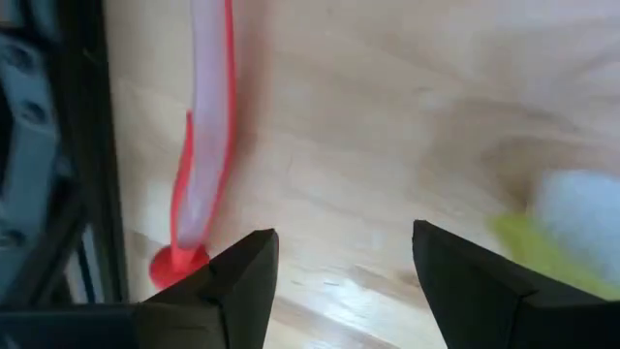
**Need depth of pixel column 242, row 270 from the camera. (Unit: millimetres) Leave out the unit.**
71

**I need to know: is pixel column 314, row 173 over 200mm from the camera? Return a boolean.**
False

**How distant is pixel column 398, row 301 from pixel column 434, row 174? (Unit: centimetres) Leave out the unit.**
8.0

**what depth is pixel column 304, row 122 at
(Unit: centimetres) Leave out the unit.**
12.4

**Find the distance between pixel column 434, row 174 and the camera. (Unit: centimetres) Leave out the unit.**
11.9

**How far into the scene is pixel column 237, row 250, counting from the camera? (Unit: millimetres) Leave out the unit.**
83

